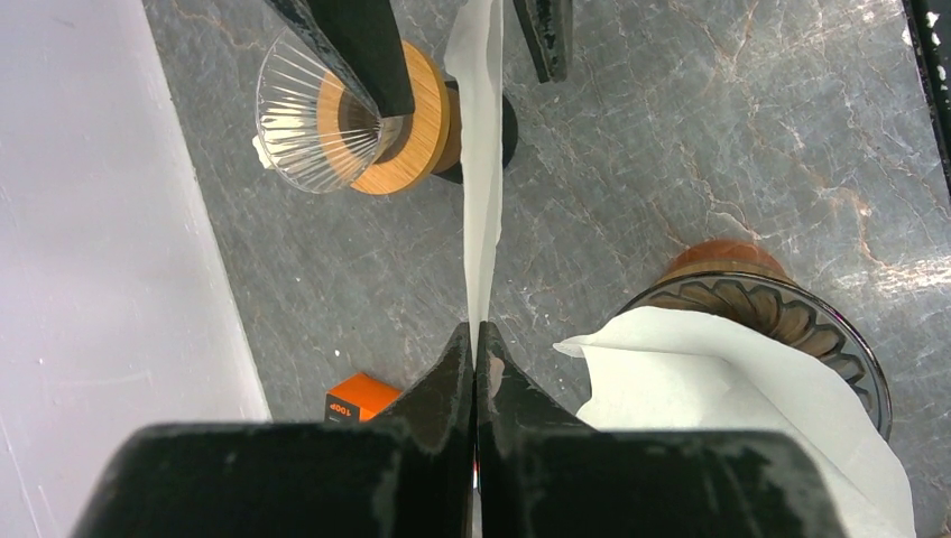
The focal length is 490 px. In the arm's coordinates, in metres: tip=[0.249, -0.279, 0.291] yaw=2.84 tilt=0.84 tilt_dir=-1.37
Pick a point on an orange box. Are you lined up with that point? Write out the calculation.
Orange box: at (361, 397)
Where the gripper would land, going straight down: (645, 240)
Offset right in the picture ≈ -0.267 m
Offset up in the picture ≈ -0.169 m
Picture right, in the arm's axes = (cos(yaw), sin(yaw)) = (cos(2.84), sin(2.84)) = (-0.955, 0.297)
Picture up, in the arm's axes = (-sin(yaw), cos(yaw)) = (-0.297, -0.955)
Move = offset right × picture right + offset up × picture up = -0.267 × (-0.955, 0.297) + (-0.169) × (-0.297, -0.955) = (0.305, 0.082) m
Target = tip + move = (0.249, -0.279) + (0.305, 0.082) = (0.554, -0.197) m
Distance to move = √(0.305² + 0.082²) = 0.316 m
Lined up (within 0.02 m)? 0.316 ≥ 0.02, so no
